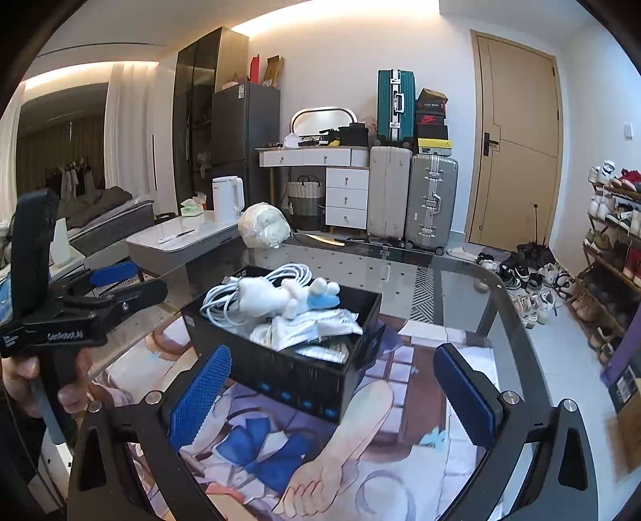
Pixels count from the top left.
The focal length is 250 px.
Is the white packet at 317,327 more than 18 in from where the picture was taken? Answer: no
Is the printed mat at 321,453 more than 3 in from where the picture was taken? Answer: yes
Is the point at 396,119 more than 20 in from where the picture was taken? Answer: yes
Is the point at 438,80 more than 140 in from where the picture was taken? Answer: no
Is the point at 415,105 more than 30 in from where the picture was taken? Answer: yes
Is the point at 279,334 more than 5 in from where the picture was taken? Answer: yes
